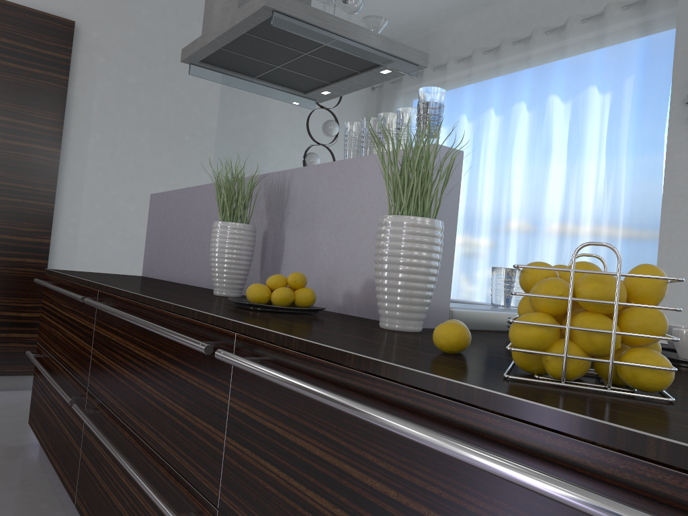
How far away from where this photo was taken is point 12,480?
2425mm

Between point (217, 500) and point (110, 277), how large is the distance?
5.50 ft

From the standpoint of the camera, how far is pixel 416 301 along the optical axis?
1265mm

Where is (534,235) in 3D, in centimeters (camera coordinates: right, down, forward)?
(151, -18, 472)

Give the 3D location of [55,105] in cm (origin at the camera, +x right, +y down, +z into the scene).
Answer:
(-193, -102, 398)

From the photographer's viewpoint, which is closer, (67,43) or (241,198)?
(241,198)

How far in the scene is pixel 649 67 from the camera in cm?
405

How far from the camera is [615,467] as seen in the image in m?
0.52

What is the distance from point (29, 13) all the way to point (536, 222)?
390cm

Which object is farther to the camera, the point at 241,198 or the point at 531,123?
the point at 531,123

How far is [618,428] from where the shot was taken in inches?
20.5

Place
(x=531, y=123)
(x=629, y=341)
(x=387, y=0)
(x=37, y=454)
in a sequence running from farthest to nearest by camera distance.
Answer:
(x=387, y=0), (x=531, y=123), (x=37, y=454), (x=629, y=341)

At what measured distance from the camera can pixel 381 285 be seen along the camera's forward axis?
1.29m

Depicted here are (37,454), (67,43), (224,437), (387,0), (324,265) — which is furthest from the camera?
(387,0)

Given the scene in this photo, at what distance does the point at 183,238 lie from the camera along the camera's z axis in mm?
2761

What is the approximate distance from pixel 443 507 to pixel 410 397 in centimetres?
13

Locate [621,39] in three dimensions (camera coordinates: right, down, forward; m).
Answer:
(1.99, -1.56, 4.27)

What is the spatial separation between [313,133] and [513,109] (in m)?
2.13

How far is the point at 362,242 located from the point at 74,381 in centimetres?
130

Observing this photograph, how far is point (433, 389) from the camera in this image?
2.31ft

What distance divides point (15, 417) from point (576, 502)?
11.6ft

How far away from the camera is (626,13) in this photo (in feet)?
14.0

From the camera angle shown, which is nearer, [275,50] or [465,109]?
[275,50]
